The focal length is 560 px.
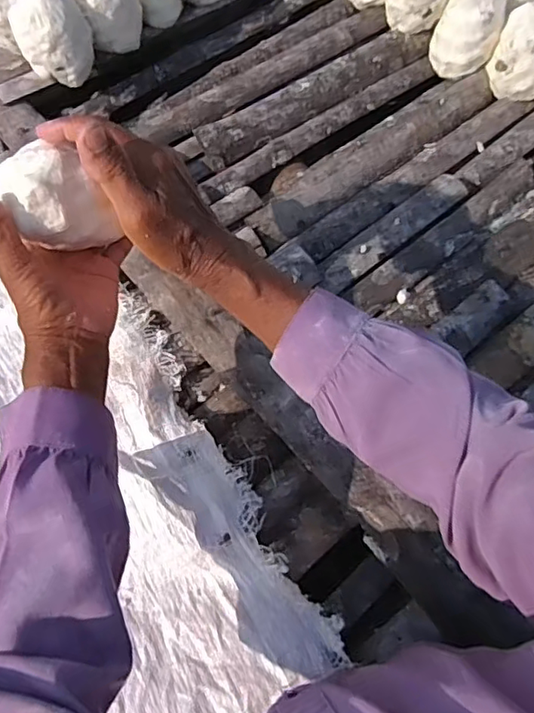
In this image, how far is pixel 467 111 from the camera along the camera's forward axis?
0.739 m

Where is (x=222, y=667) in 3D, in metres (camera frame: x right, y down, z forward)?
(-0.037, 0.236, 0.459)

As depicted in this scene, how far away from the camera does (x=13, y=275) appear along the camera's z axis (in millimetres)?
359

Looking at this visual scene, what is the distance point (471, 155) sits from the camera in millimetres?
720

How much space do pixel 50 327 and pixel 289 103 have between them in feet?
1.577

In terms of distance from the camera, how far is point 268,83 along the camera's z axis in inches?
27.99

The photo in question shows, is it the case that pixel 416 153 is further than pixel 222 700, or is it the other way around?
pixel 416 153

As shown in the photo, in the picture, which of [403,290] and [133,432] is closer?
[133,432]

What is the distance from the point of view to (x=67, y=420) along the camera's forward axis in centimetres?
35.9

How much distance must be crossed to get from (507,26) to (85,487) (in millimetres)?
732

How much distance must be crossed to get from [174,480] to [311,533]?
128 millimetres

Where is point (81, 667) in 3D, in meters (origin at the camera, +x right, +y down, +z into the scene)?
(-0.101, 0.163, 0.310)

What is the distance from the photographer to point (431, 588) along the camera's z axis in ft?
1.548

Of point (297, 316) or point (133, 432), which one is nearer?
point (297, 316)

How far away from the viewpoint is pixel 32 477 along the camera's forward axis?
1.093ft

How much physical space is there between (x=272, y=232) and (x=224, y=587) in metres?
0.373

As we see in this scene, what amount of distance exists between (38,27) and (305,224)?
0.378 meters

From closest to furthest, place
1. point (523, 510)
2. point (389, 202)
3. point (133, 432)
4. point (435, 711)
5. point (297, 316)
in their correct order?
point (435, 711)
point (523, 510)
point (297, 316)
point (133, 432)
point (389, 202)

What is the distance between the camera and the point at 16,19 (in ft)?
1.946

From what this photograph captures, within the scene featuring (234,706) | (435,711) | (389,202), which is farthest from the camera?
(389,202)

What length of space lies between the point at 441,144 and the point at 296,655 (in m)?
0.585

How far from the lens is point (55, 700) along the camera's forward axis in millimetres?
290

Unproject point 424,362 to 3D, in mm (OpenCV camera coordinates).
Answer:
(95, 1, 360)
